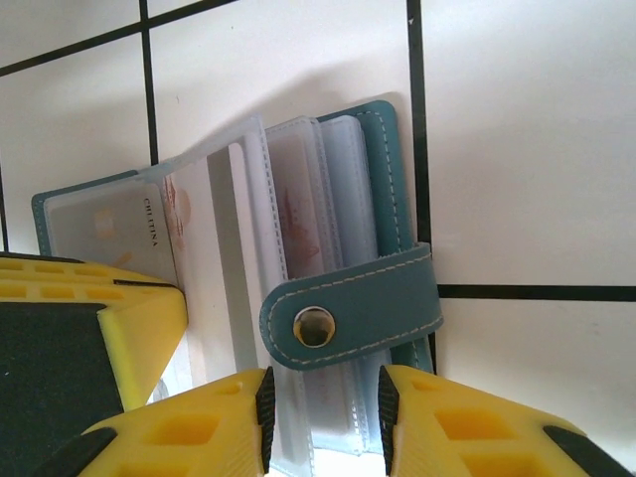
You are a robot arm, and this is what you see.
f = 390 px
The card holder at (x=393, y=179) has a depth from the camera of 11.1 cm.
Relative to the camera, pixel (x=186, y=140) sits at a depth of 14.4 cm.
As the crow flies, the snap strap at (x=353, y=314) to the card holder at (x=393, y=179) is 4.0 cm.
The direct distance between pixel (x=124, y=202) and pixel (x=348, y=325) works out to 10.1 cm.
